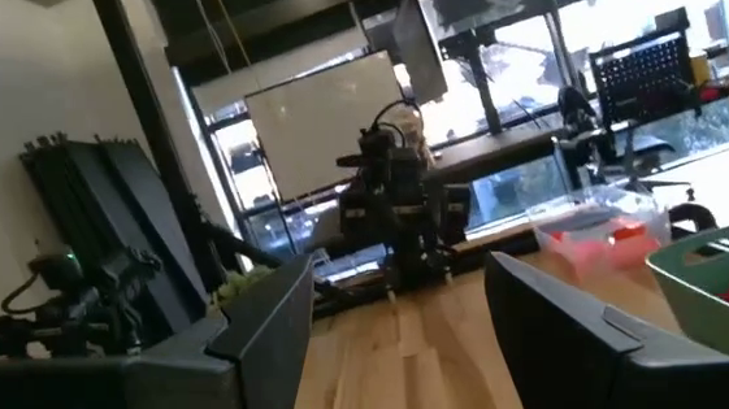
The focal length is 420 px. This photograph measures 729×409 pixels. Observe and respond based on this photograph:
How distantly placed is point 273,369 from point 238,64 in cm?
399.2

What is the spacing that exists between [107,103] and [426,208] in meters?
3.676

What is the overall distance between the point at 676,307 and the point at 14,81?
12.422 feet

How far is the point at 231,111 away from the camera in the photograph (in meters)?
3.761

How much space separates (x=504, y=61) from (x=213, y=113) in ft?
8.564

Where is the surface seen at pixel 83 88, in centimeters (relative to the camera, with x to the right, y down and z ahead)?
(-228.4, -94.1, 338.8)

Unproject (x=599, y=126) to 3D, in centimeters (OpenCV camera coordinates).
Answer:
(130.5, -43.3, 232.5)

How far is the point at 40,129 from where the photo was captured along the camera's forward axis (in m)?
2.937

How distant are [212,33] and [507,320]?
160.93 inches

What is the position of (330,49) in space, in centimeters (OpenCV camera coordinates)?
(-29.3, -134.4, 364.6)

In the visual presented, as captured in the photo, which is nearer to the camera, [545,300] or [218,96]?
[545,300]

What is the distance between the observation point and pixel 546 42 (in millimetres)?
3566

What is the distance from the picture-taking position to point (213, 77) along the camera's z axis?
12.254 feet

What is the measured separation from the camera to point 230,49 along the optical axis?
3675 mm

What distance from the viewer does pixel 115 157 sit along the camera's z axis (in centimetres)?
300.0

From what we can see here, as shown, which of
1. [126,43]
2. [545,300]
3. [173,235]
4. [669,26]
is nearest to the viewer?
[545,300]

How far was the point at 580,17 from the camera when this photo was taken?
3.481 meters

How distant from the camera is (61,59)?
3286 millimetres

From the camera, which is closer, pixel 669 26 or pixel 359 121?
pixel 669 26

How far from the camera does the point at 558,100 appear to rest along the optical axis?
339.8 centimetres

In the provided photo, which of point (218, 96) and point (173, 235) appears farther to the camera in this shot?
point (218, 96)

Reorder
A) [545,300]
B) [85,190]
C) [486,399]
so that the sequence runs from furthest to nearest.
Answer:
[85,190] > [486,399] > [545,300]

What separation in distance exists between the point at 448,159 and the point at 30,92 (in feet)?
10.427
